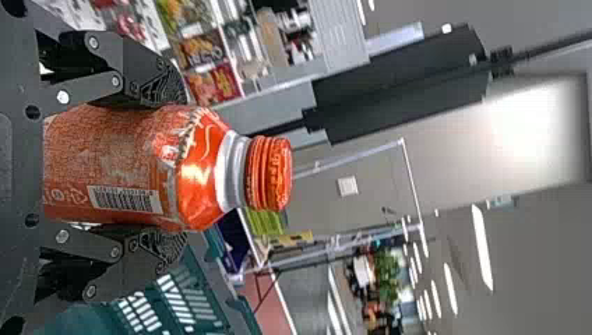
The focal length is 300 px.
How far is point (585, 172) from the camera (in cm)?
194.1
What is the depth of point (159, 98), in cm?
14.9
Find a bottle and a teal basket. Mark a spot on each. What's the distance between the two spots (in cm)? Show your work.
Bottle: pixel (159, 168), depth ≈ 13.2 cm
Teal basket: pixel (190, 303), depth ≈ 48.8 cm
Offset across the image ≈ 24.9 cm
Depth offset = 48.8 − 13.2 = 35.6 cm
Straight-line distance = √(offset across the image² + depth offset²) = √(24.9² + 35.6²) = 43.4 cm
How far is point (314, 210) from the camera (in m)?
2.280
